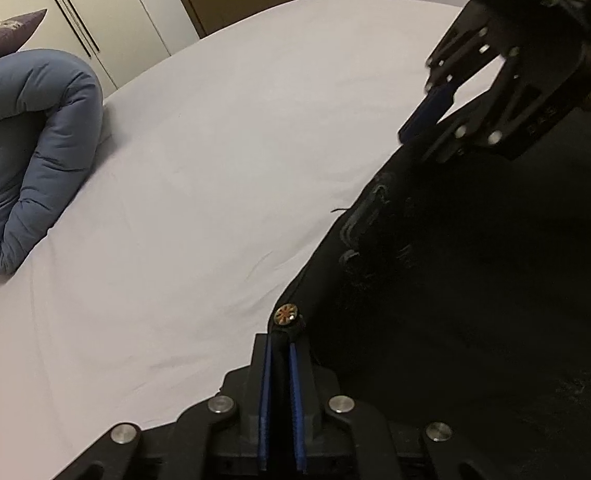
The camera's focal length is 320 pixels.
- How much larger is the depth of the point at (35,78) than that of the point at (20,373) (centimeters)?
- ~10.6cm
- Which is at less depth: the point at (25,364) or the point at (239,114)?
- The point at (25,364)
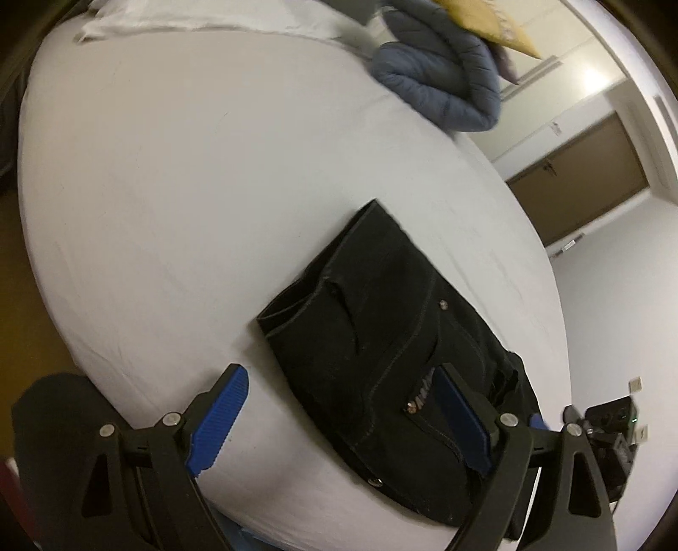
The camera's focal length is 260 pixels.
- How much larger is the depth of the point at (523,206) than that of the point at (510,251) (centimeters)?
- ~159.1cm
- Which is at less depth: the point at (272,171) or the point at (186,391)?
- The point at (186,391)
